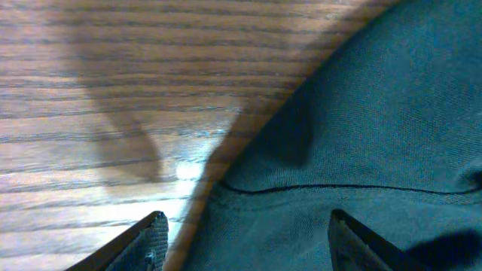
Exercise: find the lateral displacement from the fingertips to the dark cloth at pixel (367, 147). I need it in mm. right: 57
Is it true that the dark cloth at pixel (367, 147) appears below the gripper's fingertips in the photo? no
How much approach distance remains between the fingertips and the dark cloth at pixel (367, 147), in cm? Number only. 2.6
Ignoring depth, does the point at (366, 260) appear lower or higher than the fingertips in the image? lower
